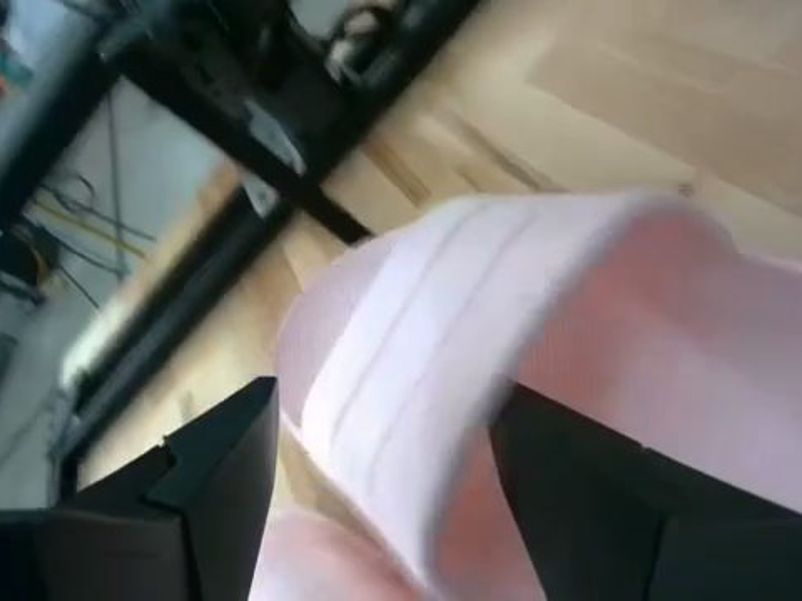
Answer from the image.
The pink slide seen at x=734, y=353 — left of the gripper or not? no
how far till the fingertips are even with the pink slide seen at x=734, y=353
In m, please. about 0.045 metres
